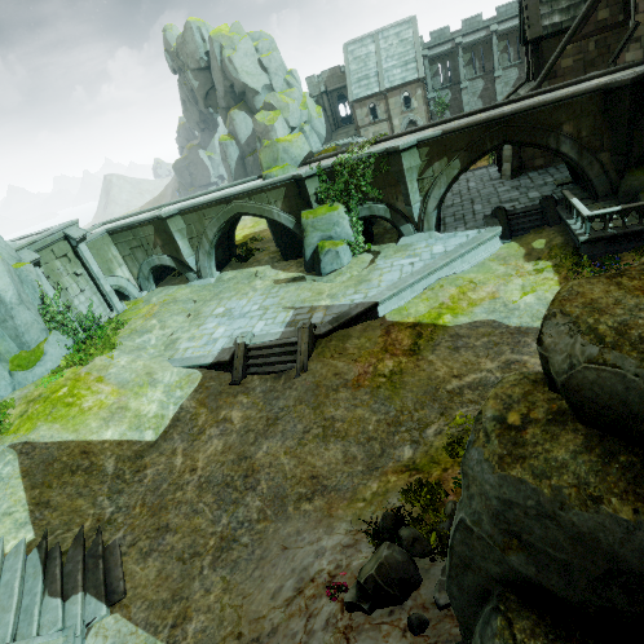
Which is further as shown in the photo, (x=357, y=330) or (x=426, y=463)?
(x=357, y=330)

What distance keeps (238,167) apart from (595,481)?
2294 inches

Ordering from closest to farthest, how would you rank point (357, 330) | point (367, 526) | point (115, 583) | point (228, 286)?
1. point (367, 526)
2. point (115, 583)
3. point (357, 330)
4. point (228, 286)

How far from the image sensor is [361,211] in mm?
22573

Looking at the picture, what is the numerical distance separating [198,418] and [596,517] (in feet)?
47.8

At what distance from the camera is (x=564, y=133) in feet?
61.2

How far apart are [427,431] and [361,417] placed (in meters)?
2.21

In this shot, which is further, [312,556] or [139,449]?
[139,449]

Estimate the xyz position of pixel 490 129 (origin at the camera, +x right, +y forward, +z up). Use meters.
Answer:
(7.82, 19.33, 8.90)

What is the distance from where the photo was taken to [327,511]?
10956 millimetres

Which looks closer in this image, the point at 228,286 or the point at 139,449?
the point at 139,449

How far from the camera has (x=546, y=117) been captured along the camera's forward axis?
18581mm

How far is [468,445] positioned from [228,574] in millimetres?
9004

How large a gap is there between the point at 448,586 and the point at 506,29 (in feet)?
188

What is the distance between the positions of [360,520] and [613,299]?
8.62m

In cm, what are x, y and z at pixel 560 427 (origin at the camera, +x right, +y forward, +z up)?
(195, 339, -86)

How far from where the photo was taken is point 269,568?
9944 millimetres

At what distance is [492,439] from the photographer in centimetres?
365

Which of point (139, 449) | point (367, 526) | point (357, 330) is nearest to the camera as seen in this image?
point (367, 526)

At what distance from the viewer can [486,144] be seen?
64.1 feet

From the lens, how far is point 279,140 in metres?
25.2

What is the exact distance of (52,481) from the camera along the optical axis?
44.8ft

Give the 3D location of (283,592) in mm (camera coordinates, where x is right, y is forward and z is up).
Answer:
(-830, 8924, -5889)
